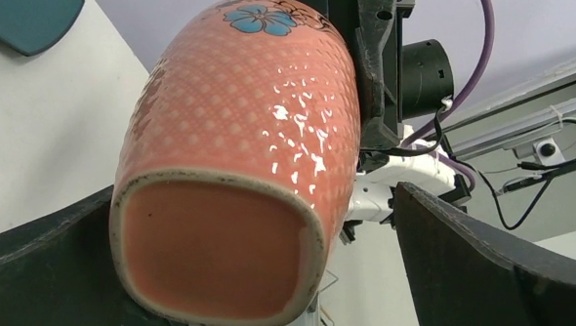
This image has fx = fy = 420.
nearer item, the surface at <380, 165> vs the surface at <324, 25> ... surface at <324, 25>
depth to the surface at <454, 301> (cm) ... 10
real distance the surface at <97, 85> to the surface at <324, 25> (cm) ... 51
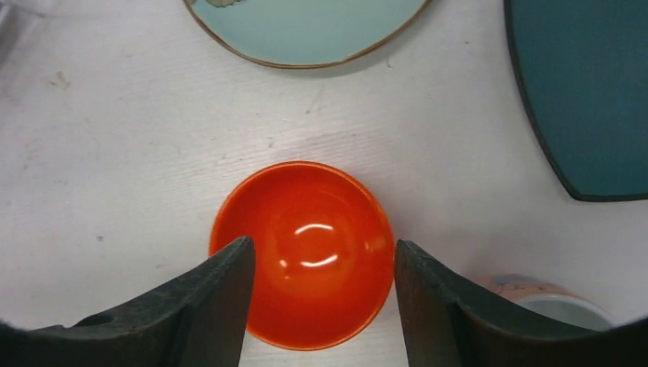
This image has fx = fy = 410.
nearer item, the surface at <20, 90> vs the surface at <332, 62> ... surface at <332, 62>
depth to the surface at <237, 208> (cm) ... 25
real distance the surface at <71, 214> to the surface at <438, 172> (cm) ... 28
